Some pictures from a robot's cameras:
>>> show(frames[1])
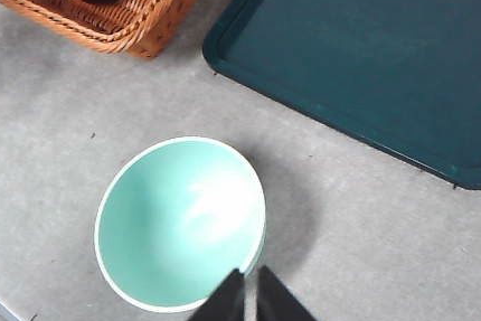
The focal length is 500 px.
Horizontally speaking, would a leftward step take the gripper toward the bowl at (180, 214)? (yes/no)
yes
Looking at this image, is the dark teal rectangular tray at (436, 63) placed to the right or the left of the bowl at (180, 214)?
right
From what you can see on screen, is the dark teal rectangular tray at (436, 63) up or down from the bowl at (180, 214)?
up
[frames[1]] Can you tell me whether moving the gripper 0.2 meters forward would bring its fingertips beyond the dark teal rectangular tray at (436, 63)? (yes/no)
no
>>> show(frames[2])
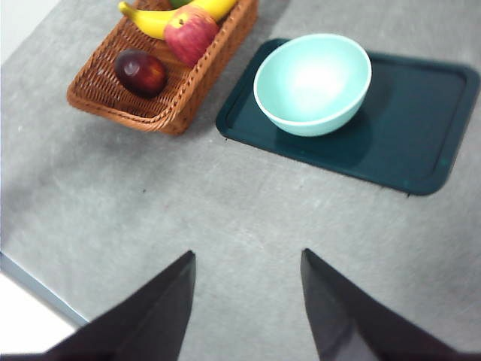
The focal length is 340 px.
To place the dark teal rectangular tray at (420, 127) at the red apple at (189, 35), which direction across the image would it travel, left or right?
left
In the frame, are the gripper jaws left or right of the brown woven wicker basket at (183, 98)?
right
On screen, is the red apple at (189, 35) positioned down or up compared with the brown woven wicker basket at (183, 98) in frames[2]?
up
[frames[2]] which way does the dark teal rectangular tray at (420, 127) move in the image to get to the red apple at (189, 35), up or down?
up
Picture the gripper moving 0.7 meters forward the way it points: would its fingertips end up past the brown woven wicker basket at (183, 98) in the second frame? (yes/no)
yes
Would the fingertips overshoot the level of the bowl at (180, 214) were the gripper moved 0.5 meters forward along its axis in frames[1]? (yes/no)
yes
